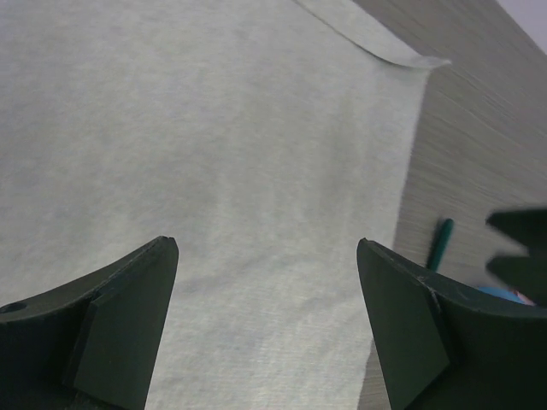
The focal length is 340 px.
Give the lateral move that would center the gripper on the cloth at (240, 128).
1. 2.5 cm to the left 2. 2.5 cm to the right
1.
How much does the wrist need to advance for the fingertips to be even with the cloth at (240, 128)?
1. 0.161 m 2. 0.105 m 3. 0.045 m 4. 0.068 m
1.
